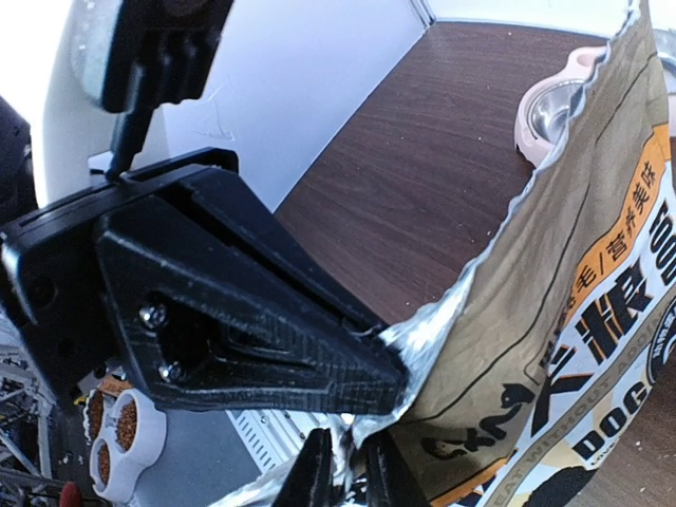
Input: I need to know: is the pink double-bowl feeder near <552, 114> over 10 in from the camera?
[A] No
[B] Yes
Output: [B]
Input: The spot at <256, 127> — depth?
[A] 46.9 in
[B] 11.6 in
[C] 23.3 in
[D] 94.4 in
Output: [C]
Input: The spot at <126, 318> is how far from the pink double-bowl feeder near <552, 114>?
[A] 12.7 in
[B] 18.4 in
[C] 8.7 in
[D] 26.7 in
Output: [B]
